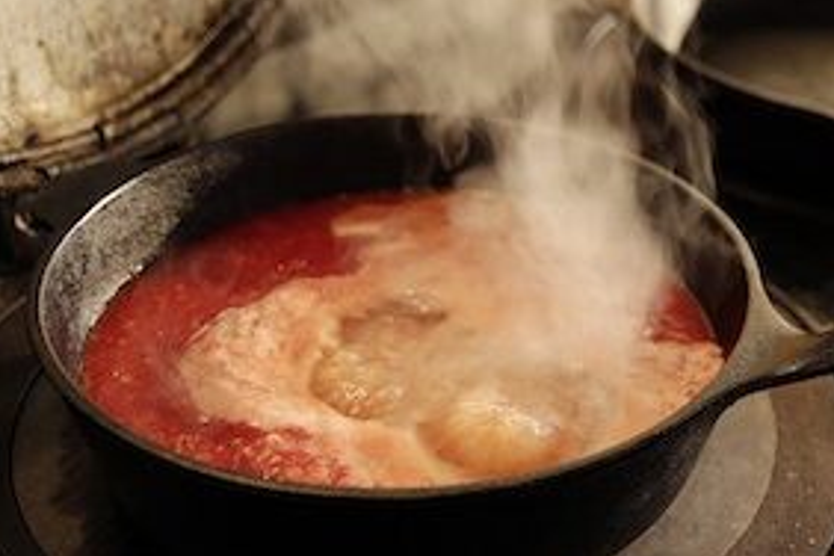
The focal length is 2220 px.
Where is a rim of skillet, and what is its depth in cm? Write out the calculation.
Position in the image: (394, 492)
Edge pixels: (28, 326), (737, 350)
Size in the image = sqrt((737 - 28)**2 + (350 - 326)**2) = 709 px
Actual size ~ 24.2 cm
Distance from the camera = focal length * actual size / size in the image = 2220 * 24.2 / 709 = 75.8 cm
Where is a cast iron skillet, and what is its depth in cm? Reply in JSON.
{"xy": [519, 507], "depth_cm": 73.6}
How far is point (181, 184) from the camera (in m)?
0.87
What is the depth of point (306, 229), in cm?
91.4
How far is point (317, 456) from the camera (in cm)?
78.9
